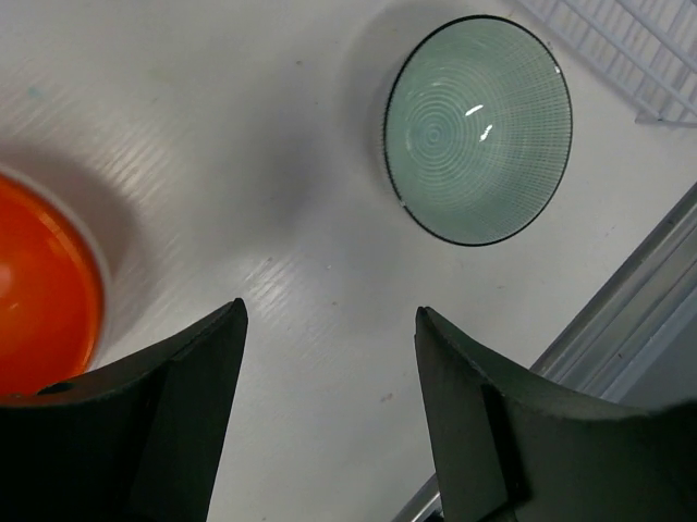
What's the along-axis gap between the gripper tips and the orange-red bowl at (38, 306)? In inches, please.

1 inch

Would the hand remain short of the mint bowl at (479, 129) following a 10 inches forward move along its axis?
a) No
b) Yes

a

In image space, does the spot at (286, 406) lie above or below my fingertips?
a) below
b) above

a

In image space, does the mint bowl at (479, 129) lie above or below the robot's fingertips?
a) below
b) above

b

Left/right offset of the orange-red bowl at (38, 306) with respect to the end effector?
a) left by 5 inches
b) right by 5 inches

a

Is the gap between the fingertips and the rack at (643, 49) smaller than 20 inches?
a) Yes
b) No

a

